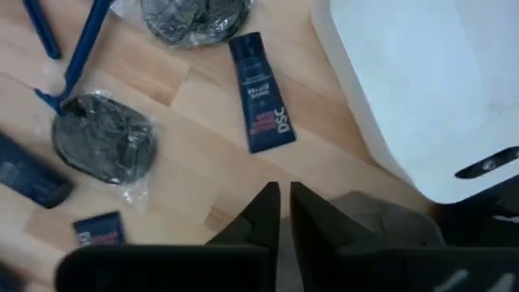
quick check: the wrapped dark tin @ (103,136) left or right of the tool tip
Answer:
Looks like left.
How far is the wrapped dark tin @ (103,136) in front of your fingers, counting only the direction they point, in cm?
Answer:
Still 12.7 cm.
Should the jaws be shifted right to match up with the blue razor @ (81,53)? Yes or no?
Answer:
no
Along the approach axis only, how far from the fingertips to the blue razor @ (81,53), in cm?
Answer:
Estimated 13.9 cm.
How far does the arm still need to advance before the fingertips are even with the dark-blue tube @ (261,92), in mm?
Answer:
Something like 146 mm.
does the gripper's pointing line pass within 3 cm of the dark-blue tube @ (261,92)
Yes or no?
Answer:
yes
